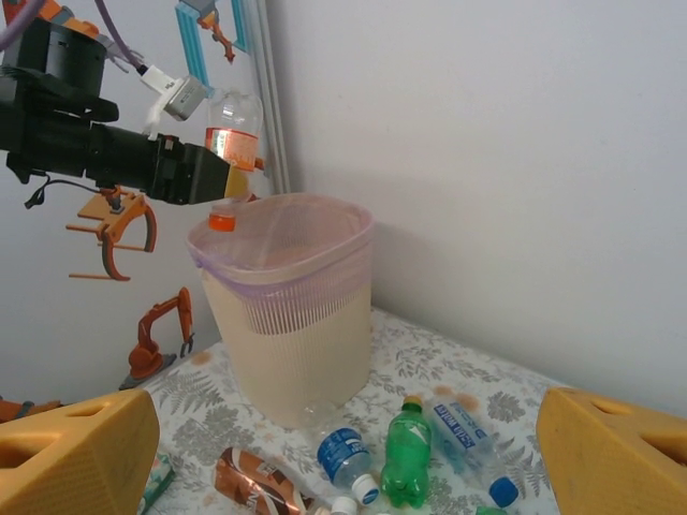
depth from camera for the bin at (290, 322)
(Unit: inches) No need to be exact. Around 22 inches.
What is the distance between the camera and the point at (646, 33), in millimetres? Around 509 millimetres.
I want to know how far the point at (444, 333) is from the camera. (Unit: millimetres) Around 903 millimetres.
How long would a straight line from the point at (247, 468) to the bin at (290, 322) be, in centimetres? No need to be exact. Around 19 centimetres.
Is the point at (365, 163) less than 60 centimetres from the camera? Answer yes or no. No.
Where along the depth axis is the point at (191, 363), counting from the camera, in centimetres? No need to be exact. Around 83 centimetres.
